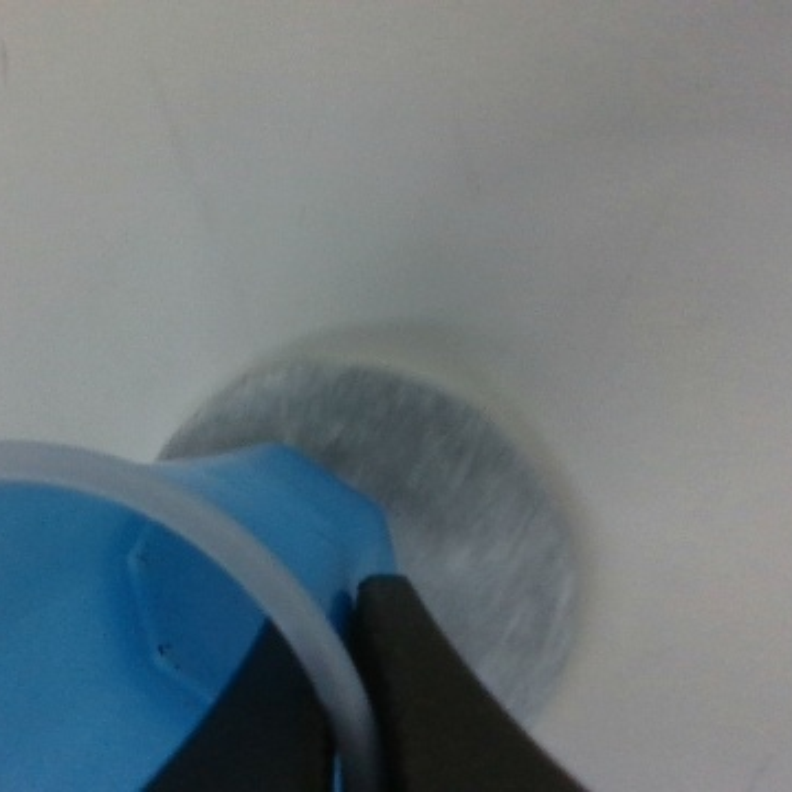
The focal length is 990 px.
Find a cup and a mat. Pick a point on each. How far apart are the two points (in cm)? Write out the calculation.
Cup: at (27, 641), depth ≈ 17.3 cm
Mat: at (465, 485), depth ≈ 19.1 cm
Difference across the image ≈ 8.4 cm
Depth difference = 19.1 - 17.3 = 1.8 cm
Total distance = √(difference across the image² + depth difference²) = √(8.4² + 1.8²) = 8.6 cm
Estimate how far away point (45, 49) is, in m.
0.217
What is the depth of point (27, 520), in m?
0.182
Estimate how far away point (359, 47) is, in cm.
20.0
